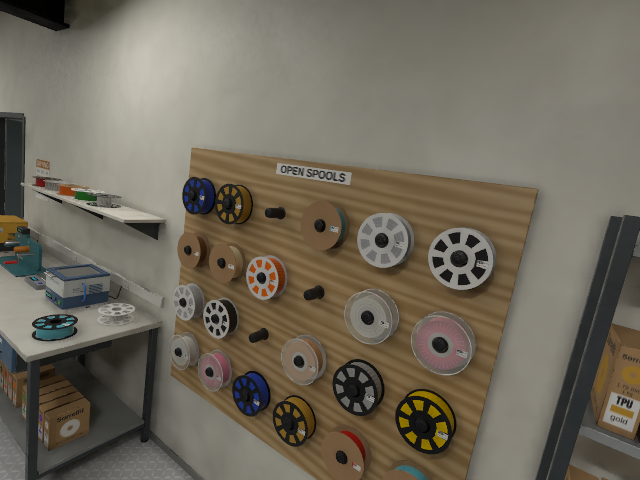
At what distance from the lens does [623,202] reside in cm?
97.9

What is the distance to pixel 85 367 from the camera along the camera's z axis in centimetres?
292.6

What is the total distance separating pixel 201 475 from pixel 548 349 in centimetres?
204.0

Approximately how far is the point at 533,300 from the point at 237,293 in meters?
1.317

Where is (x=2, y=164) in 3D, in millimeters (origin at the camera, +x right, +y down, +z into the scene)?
(-3667, -872, 4098)

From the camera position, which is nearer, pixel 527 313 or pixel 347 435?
pixel 527 313

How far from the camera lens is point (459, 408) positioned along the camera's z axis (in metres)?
1.235

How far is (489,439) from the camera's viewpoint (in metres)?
1.202

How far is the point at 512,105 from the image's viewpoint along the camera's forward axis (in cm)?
111.7

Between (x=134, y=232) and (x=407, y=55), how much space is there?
2.023 m

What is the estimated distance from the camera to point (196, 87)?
196.8cm

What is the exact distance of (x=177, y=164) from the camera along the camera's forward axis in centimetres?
209.8

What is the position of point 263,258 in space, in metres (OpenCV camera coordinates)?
(-0.259, 0.085, 1.624)

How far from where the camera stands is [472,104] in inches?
46.52

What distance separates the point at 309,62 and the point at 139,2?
1487mm

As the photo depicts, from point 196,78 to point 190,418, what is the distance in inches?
78.17

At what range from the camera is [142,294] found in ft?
7.670

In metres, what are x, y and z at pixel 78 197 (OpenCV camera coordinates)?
(-1.636, -0.288, 2.403)

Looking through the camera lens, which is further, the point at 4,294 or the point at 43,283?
the point at 43,283

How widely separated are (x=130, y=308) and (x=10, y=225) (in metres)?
1.705

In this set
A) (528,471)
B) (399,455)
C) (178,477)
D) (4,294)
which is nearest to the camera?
(528,471)

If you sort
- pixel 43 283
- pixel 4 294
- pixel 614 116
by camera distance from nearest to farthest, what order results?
pixel 614 116, pixel 4 294, pixel 43 283

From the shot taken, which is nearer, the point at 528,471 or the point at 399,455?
the point at 528,471
